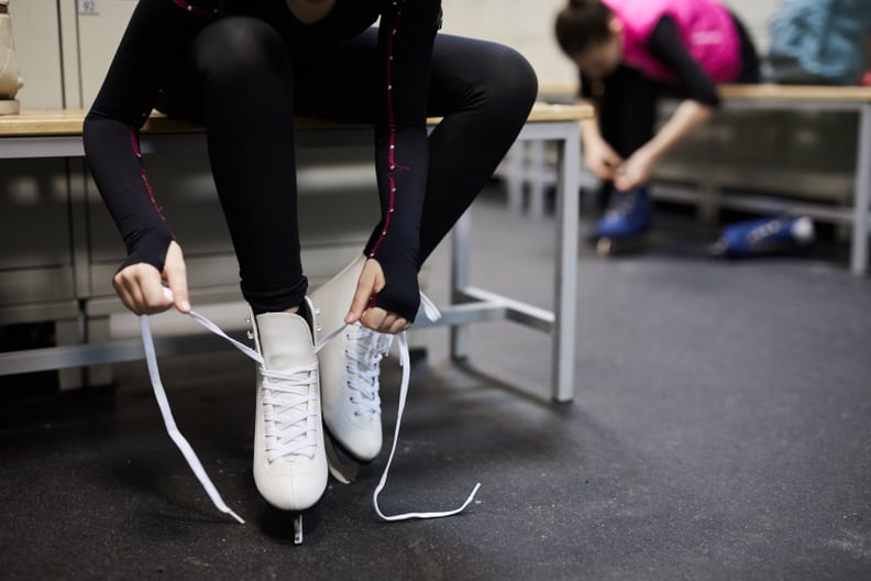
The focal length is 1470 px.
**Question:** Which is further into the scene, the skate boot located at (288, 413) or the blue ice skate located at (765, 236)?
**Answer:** The blue ice skate is more distant.

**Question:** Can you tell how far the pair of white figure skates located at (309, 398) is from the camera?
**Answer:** 184 cm, roughly.

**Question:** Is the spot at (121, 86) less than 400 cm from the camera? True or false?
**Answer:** True

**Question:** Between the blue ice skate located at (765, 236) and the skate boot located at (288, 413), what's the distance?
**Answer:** About 230 cm, straight-line.

